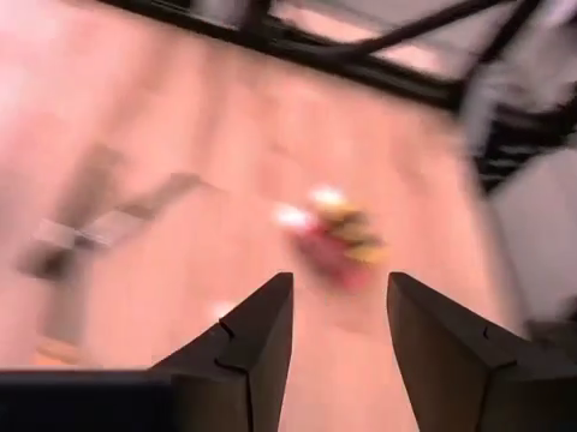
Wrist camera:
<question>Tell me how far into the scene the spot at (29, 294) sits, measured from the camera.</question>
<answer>319 mm</answer>
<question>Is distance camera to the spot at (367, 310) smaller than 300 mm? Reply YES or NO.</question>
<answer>NO</answer>
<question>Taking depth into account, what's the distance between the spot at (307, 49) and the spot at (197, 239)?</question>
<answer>372 mm</answer>
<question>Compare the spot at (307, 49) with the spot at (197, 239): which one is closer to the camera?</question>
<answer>the spot at (197, 239)</answer>
